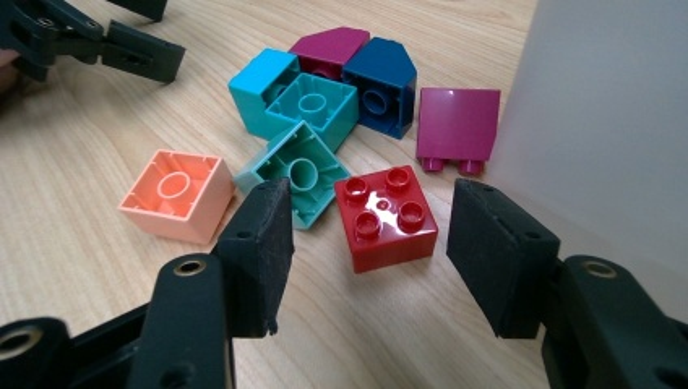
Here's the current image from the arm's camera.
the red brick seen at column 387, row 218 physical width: 3.0 cm
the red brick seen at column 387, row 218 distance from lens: 12.7 cm
